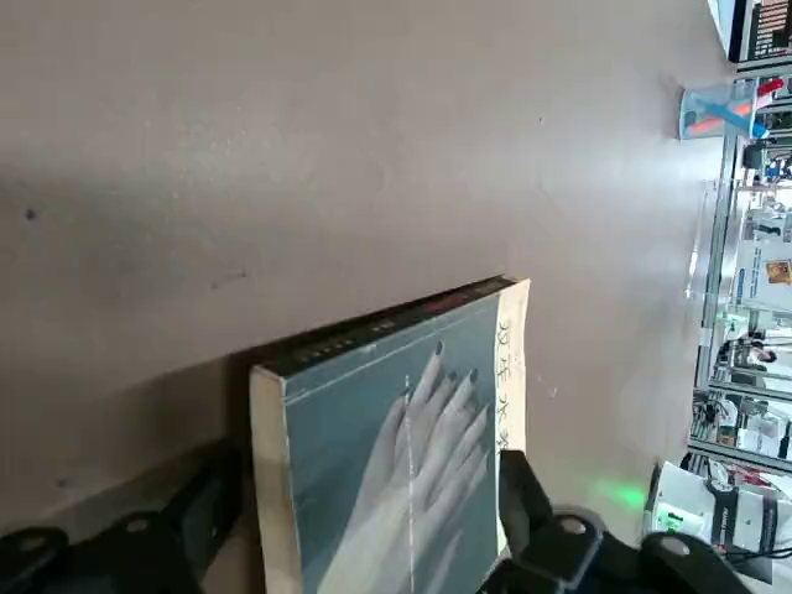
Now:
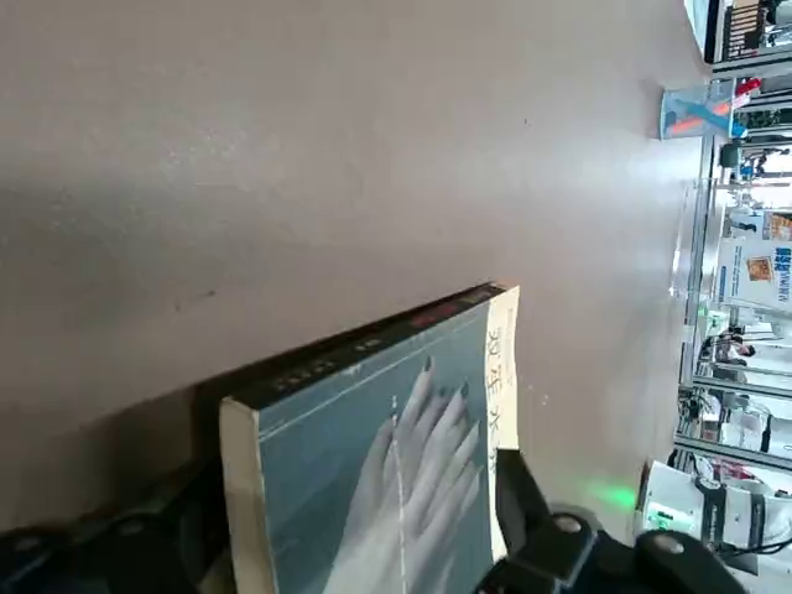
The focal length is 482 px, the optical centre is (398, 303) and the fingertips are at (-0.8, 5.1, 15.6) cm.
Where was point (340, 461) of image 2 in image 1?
[356, 432]
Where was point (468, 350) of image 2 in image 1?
[478, 338]
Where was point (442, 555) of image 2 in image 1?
[449, 531]
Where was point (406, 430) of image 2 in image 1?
[417, 408]
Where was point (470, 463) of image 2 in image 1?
[478, 446]
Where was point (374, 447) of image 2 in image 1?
[387, 421]
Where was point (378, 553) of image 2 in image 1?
[388, 522]
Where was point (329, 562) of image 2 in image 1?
[344, 524]
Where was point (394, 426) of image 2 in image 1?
[406, 403]
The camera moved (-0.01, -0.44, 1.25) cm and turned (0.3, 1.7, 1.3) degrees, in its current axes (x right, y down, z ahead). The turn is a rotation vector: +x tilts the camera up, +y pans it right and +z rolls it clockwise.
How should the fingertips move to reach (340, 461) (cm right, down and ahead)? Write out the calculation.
Same point in image 1: (356, 432)
Lens distortion: small
Corrected for the turn = (356, 432) rotated by (-0.3, -1.7, -1.3) degrees = (344, 436)
Parallax in y = 436 − 461 = -25 px
Pixels from centre = 436 − 303 = 133 px
Depth = (focal length × move down − pixels from centre × move ahead) ÷ parallax = (482 × (-0.44) − 133 × 1.25) ÷ (-25) = (-212.08 − 166.25) ÷ (-25) = -378.33 ÷ (-25) = 15.1 cm
Right of the camera = (x − centre x) × depth ÷ focal length = (340 − 398) × 15.1 ÷ 482 = -1.8 cm
Down from the camera = (y − centre y) × depth ÷ focal length = (461 − 303) × 15.1 ÷ 482 = 4.9 cm
From the fingertips = (right, down, depth) − fingertips = (-1.8, 4.9, 15.1) − (-0.8, 5.1, 15.6) = (-1.0, -0.2, -0.5) cm
Would the fingertips close on that exact spot? yes
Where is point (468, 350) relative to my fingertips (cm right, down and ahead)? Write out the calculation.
Same point in image 1: (478, 338)
Lens distortion: small
Corrected for the turn = (478, 338) rotated by (-0.3, -1.7, -1.3) degrees = (464, 339)
Parallax in y = 339 − 350 = -11 px
Pixels from centre = 339 − 303 = 36 px
Depth = (focal length × move down − pixels from centre × move ahead) ÷ parallax = (482 × (-0.44) − 36 × 1.25) ÷ (-11) = (-212.08 − 45) ÷ (-11) = -257.08 ÷ (-11) = 23.4 cm
Right of the camera = (x − centre x) × depth ÷ focal length = (468 − 398) × 23.4 ÷ 482 = 3.4 cm
Down from the camera = (y − centre y) × depth ÷ focal length = (350 − 303) × 23.4 ÷ 482 = 2.3 cm
From the fingertips = (right, down, depth) − fingertips = (3.4, 2.3, 23.4) − (-0.8, 5.1, 15.6) = (4.2, -2.8, 7.8) cm
Would the fingertips close on that exact spot? no
